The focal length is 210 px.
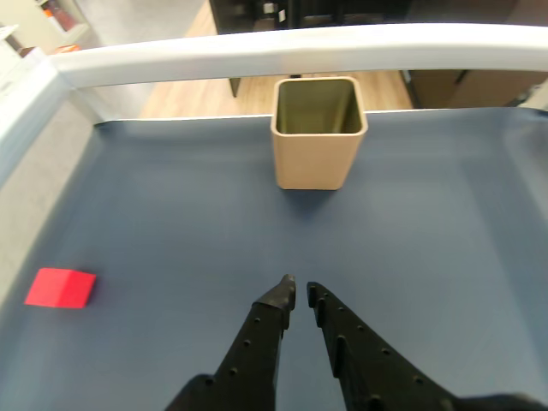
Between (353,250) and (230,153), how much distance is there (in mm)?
193

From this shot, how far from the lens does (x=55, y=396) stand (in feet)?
0.644

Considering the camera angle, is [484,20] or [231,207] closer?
[231,207]

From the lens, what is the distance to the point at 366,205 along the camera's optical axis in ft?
0.789

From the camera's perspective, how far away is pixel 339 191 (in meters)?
0.251

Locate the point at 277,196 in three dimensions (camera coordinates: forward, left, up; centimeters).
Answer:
(25.5, -1.2, 1.1)

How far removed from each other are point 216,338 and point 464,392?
22.3cm

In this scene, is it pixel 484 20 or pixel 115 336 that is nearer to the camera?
pixel 115 336

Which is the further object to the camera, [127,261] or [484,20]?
[484,20]

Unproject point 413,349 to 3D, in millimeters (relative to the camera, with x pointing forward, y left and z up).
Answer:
(190, -132, -131)

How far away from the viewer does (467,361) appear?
18.3 cm

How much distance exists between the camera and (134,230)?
0.251 meters

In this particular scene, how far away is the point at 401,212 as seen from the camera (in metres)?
0.233

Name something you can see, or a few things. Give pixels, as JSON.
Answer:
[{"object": "pale rail", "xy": [258, 47]}]

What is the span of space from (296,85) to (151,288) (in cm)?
26.5

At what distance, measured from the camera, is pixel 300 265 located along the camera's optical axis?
22.3 cm

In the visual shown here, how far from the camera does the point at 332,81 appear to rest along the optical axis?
214 mm

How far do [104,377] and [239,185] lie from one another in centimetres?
23.4
